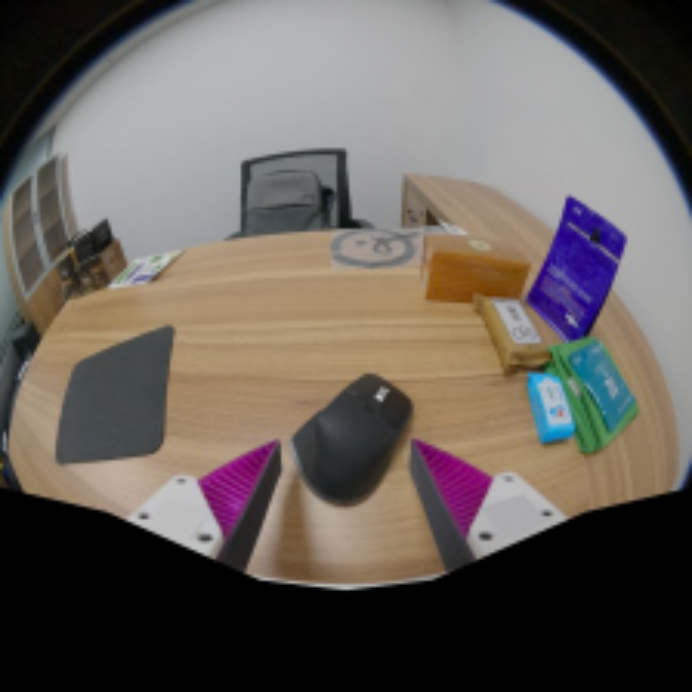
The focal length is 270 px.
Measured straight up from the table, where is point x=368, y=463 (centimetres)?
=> About 3.2 cm
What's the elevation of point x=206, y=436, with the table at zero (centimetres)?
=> About 0.0 cm
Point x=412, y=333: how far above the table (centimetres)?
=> About 0.0 cm
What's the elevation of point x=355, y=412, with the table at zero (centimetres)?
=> About 4.5 cm
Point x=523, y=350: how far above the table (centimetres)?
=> About 3.2 cm
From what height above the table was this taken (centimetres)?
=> About 22.3 cm
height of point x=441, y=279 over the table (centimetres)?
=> About 3.7 cm
